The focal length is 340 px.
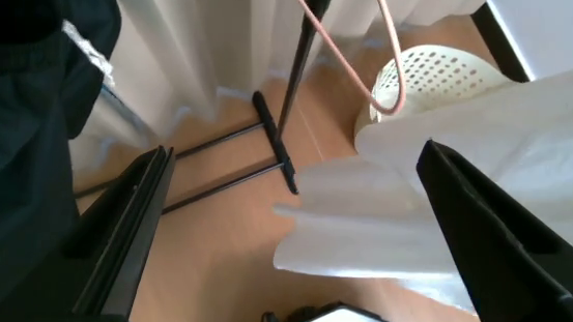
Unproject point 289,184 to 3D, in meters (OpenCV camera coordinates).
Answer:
(0.009, 0.083, 1.205)

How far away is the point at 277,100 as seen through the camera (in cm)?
128.5

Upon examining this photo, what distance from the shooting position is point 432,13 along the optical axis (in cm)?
133.0

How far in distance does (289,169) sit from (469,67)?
64.8 centimetres

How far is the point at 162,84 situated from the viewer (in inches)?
38.08

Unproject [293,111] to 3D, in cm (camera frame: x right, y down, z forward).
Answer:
(2.5, -18.7, 128.4)

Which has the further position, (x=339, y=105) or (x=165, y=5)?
(x=339, y=105)

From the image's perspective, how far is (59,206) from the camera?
0.448 m

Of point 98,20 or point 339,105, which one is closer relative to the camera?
point 98,20

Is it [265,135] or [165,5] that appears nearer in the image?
[165,5]

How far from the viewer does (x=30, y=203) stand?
38.5 centimetres

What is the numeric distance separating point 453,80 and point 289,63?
54.4cm

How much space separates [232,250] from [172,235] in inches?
8.36

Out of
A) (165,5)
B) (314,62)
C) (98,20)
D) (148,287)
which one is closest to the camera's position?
(98,20)

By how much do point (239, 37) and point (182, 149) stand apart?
1.618ft

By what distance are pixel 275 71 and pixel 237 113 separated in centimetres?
21.1

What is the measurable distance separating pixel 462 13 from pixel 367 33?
0.457 metres

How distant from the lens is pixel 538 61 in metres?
1.259

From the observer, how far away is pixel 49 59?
31.0 centimetres

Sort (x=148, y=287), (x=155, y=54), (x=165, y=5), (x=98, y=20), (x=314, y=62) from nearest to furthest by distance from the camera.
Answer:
(x=98, y=20) → (x=165, y=5) → (x=155, y=54) → (x=148, y=287) → (x=314, y=62)

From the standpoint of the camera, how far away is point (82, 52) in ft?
1.419

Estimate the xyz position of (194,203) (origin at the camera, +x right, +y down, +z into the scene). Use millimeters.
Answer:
(-324, 148, 1174)

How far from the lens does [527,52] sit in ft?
4.197
